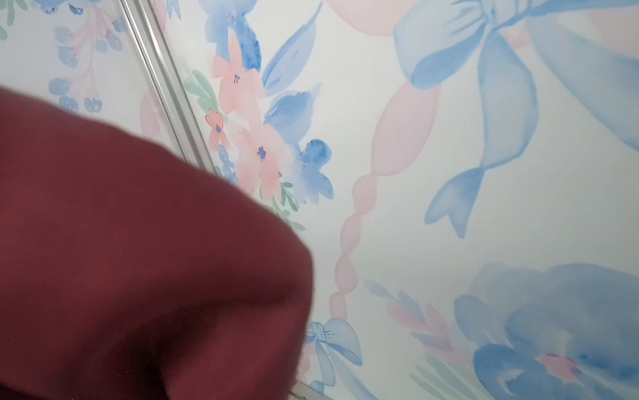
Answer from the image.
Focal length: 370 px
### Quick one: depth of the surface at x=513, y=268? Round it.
Approximately 29 cm.

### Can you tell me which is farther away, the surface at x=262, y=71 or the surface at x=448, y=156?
The surface at x=262, y=71.

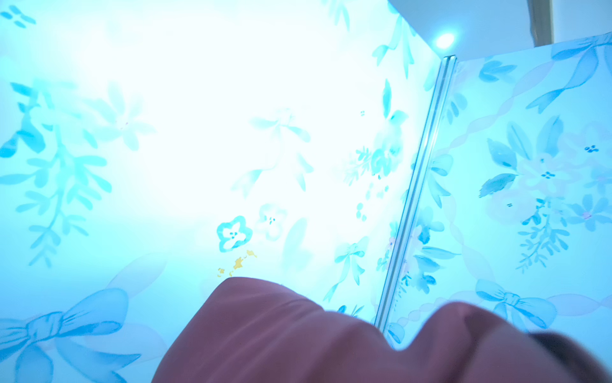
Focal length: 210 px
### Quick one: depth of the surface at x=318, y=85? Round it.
Approximately 40 cm.

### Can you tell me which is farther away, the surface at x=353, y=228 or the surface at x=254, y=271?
The surface at x=353, y=228.

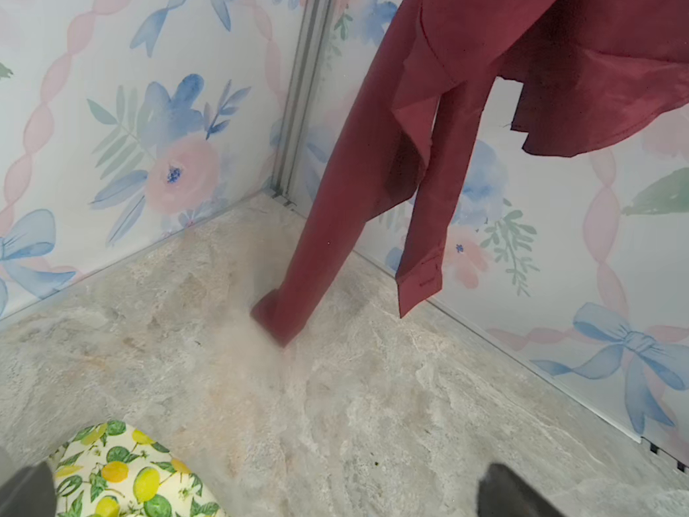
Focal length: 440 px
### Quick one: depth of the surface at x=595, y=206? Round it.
Approximately 61 cm.

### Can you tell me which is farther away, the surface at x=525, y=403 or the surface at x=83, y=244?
The surface at x=525, y=403.

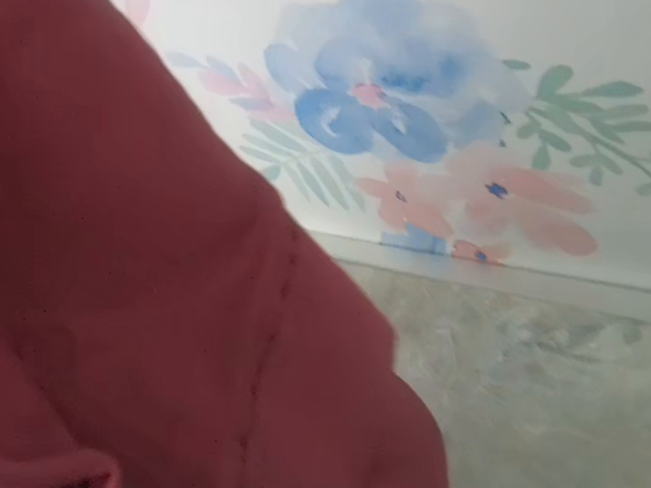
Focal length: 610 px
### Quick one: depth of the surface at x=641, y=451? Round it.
Approximately 42 cm.

